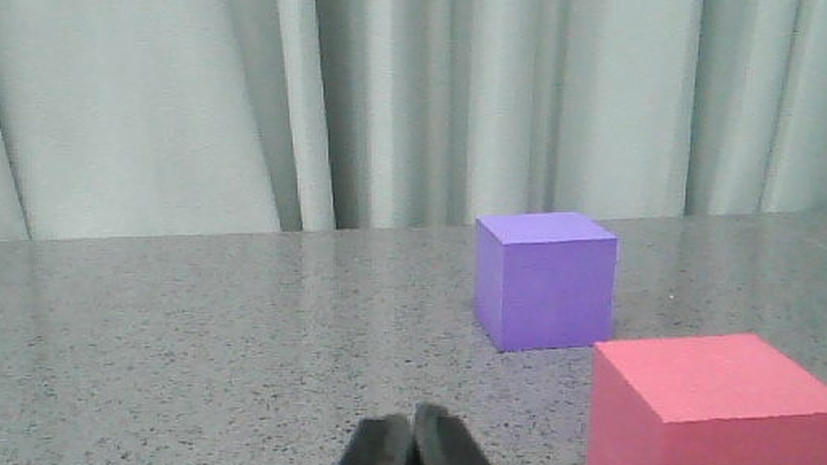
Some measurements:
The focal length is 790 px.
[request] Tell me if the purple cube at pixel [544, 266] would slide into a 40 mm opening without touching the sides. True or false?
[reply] false
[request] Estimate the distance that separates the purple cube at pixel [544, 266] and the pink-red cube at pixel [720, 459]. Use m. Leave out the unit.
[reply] 0.184
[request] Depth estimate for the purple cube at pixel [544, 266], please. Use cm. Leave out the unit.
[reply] 40.1
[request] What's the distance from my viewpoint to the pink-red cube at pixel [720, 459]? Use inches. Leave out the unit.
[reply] 9.0
